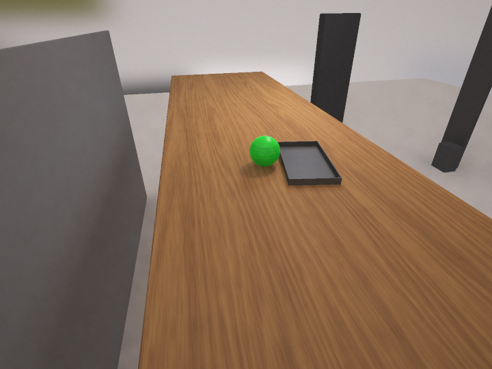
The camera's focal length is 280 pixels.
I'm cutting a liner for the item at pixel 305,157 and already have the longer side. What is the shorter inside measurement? 10.0 cm
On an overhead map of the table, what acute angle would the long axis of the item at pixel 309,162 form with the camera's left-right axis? 88°
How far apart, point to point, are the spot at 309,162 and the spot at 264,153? 11.8 cm
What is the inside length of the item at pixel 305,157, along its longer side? 18.6 cm
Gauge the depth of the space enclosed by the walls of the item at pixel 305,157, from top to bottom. 1.3 cm
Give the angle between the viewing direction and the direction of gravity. 59°
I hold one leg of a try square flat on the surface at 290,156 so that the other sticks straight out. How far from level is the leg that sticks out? 90°
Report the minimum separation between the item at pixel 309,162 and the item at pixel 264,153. 1.0 cm
